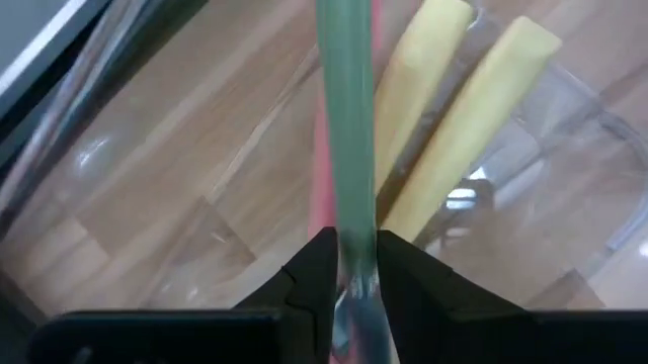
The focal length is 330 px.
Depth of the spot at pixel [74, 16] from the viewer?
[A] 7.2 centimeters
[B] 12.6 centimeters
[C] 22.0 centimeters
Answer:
B
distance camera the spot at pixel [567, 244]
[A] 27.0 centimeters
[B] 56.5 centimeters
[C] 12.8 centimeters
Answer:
C
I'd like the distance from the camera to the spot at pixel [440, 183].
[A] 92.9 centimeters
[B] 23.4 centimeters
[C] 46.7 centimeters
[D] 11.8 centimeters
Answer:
D
